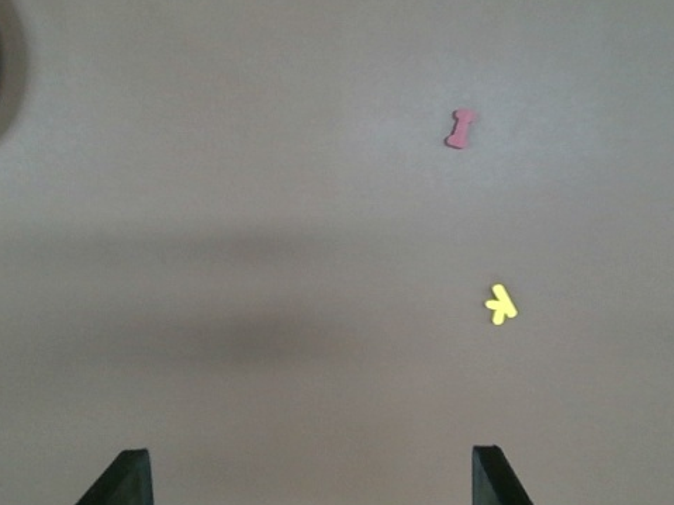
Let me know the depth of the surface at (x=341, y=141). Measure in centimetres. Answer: 47.5 cm.
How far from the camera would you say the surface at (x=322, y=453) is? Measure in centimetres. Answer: 51.9 cm.
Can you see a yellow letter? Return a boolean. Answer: True
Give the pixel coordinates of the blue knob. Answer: Not visible.
